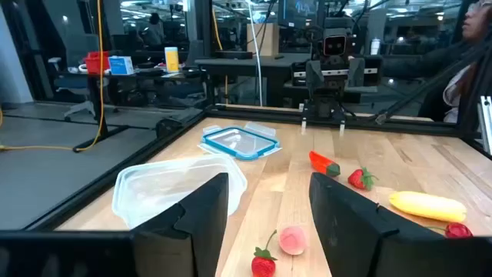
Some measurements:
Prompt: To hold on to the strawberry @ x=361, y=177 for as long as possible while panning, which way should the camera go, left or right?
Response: right

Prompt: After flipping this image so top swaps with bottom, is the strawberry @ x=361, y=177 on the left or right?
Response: right

